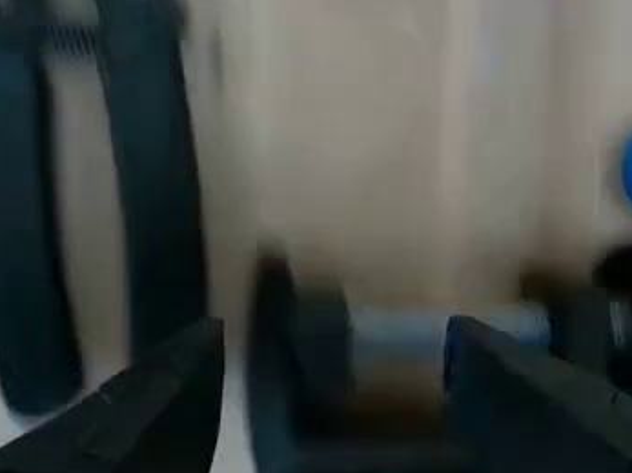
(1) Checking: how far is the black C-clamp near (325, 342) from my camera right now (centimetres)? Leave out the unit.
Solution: 12.5
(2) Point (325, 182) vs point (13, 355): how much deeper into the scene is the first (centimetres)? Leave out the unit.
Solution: 2.0
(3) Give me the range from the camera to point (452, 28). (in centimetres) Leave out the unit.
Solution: 15.0
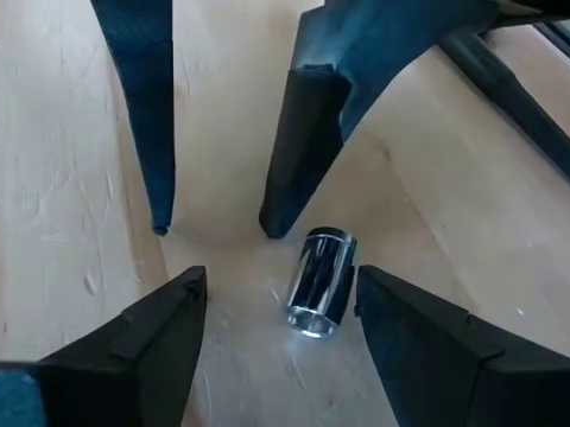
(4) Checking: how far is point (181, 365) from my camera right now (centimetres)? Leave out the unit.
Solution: 7.8
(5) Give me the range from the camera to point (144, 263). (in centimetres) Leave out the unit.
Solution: 11.1
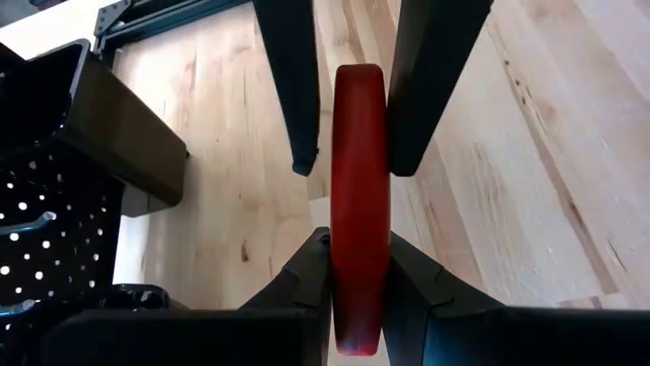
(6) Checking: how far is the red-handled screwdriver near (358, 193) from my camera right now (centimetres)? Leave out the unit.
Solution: 7.6
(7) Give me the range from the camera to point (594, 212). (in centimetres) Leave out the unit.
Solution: 25.7
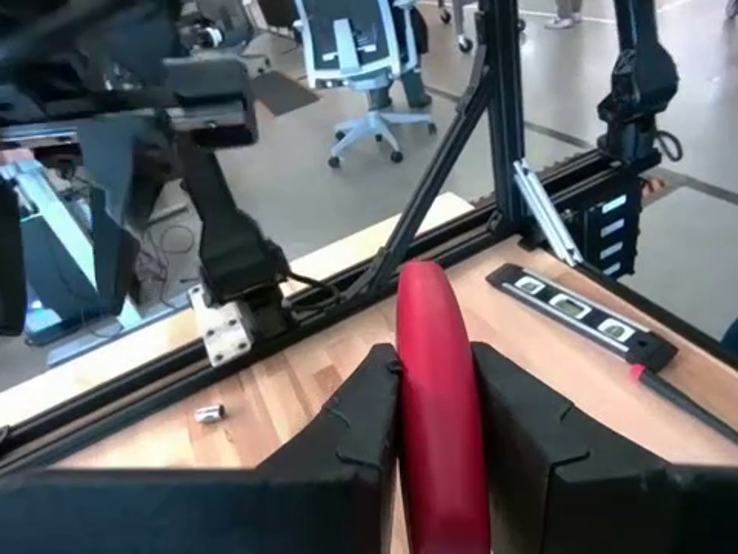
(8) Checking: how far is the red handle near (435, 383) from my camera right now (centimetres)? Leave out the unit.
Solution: 8.4
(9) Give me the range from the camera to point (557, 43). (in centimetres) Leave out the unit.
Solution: 377.7
